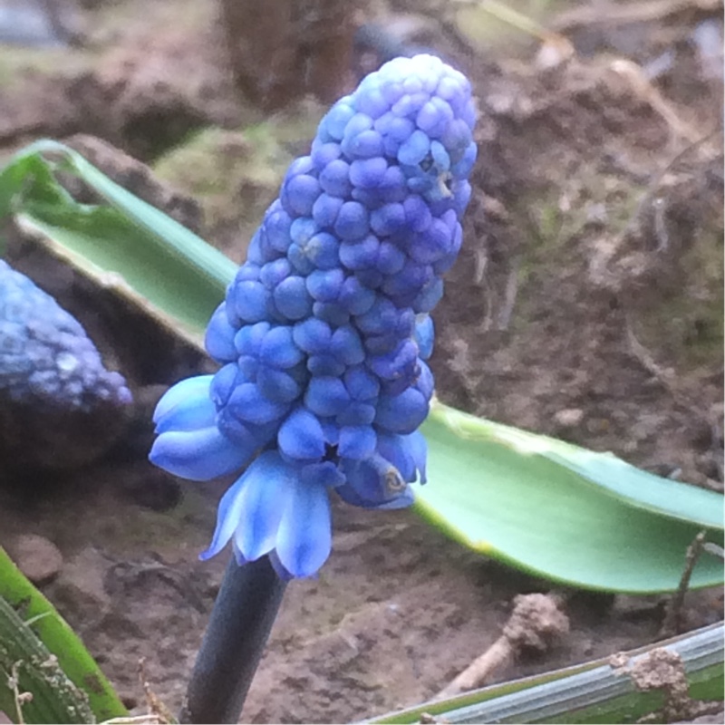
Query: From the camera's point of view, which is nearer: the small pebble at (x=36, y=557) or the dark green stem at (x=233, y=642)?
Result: dark green stem
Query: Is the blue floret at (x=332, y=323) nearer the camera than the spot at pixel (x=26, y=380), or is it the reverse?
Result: blue floret at (x=332, y=323)
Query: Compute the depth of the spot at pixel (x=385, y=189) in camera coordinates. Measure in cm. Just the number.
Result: 9.3
